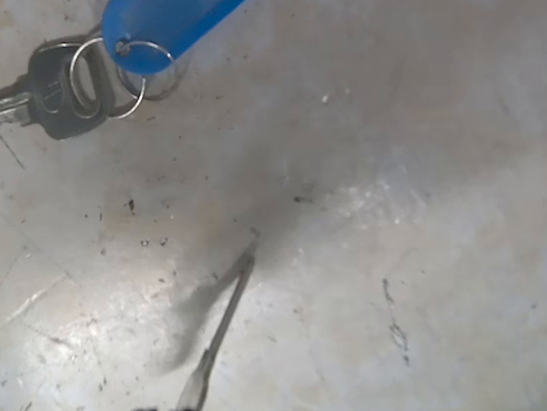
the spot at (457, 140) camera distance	0.148 m.
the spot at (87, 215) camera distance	0.134 m.
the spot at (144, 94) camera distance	0.127 m.
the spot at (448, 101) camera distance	0.145 m.
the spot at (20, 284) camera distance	0.135 m.
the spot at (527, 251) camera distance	0.161 m.
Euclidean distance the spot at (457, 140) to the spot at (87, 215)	0.104 m.
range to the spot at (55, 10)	0.117 m.
